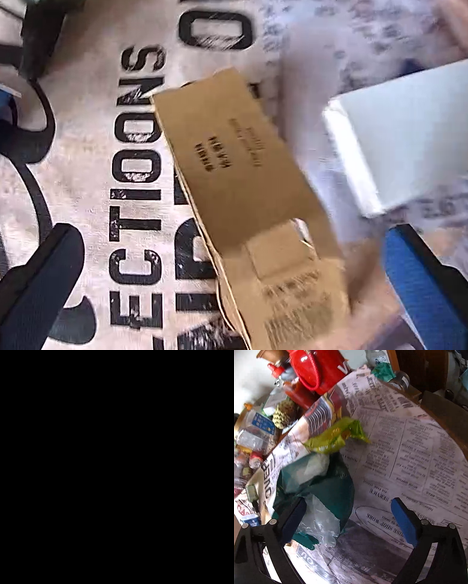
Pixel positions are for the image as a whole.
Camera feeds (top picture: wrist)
Of the pair the white box @ x=436, y=122 and the brown carton @ x=249, y=211, the one farther out is the white box.
To grasp the brown carton @ x=249, y=211, the gripper must open about 3.9 cm.
Measured point to point, the brown carton @ x=249, y=211 and the white box @ x=436, y=122 are 9.0 cm apart.
